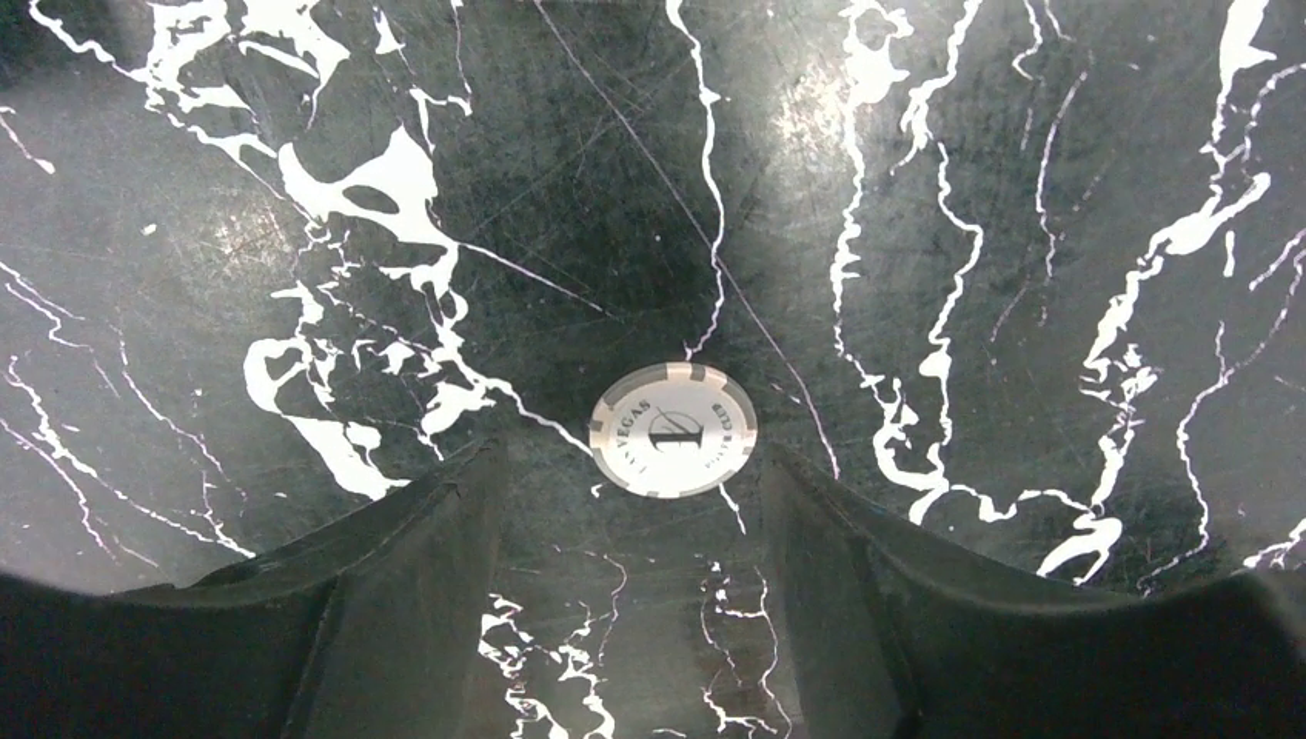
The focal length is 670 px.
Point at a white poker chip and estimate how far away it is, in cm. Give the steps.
Location: (673, 424)
Edges: (591, 450), (754, 410)
Apparent span = √((754 - 591)² + (450 - 410)²) = 168 px
Real span ≈ 4.0 cm
Depth = focal length · real span / apparent span = 670 · 4.0 / 168 = 16.0 cm
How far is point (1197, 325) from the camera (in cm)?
15.2
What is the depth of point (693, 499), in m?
0.176
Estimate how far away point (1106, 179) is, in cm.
13.0
